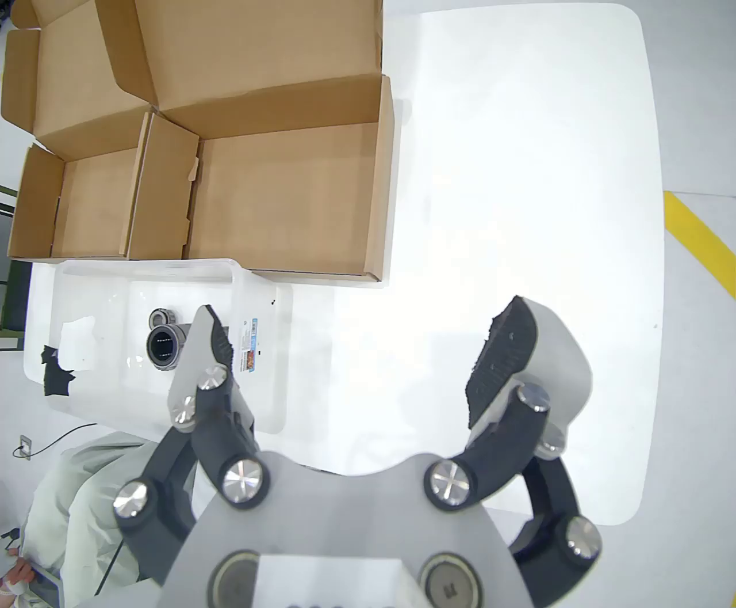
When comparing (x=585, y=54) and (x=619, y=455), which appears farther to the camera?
(x=585, y=54)

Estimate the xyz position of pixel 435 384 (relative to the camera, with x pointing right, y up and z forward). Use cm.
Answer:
(8.5, -10.5, 30.2)

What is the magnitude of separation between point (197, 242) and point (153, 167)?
110 millimetres

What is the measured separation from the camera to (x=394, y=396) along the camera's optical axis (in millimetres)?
312

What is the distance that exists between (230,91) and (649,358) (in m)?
0.537

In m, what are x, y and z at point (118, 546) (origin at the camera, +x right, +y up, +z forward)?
(-0.532, -0.571, 0.538)

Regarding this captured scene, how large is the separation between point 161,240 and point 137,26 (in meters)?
0.261

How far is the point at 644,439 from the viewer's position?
24.4cm

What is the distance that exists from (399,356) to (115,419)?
0.341 m

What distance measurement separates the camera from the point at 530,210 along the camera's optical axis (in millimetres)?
291

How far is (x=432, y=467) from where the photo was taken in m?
0.058

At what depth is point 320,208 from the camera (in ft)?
1.153

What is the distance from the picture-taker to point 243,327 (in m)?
0.285

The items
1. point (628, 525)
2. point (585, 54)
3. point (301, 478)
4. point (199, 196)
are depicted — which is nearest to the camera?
point (301, 478)

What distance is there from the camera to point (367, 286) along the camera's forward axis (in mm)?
329

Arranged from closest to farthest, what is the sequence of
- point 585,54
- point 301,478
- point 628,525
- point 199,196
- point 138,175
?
point 301,478 < point 628,525 < point 585,54 < point 138,175 < point 199,196

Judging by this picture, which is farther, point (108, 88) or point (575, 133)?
point (108, 88)

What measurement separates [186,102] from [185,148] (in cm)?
6.6

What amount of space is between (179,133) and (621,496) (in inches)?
26.92

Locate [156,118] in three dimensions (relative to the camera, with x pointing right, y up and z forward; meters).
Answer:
(-0.269, 0.227, 0.351)

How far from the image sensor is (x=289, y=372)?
13.77 inches

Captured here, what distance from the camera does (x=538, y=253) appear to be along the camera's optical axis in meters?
0.285

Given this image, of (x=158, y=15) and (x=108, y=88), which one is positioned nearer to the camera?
(x=158, y=15)
